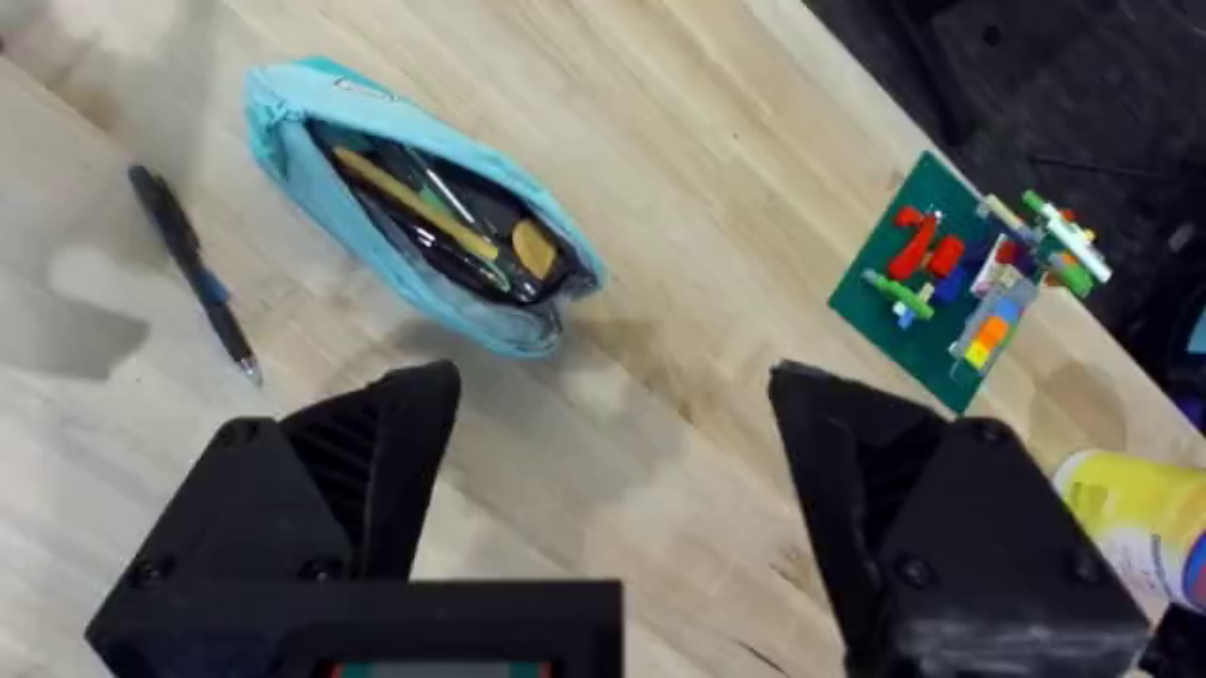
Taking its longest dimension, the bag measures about twenty-two centimetres.
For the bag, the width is eight centimetres.
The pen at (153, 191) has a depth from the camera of forty-one centimetres.
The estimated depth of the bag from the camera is thirty-five centimetres.
